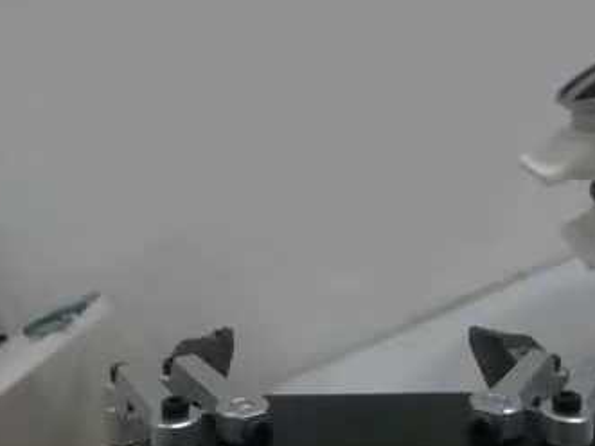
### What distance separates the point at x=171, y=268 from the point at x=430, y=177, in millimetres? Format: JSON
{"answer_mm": 351}

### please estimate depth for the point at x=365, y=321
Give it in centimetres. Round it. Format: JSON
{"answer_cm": 75}

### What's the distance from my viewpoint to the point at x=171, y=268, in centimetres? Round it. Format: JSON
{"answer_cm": 78}

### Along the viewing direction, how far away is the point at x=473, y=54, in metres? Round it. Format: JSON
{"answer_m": 0.66}

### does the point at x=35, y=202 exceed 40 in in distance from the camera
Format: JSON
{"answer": false}

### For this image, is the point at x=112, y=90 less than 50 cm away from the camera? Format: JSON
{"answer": false}

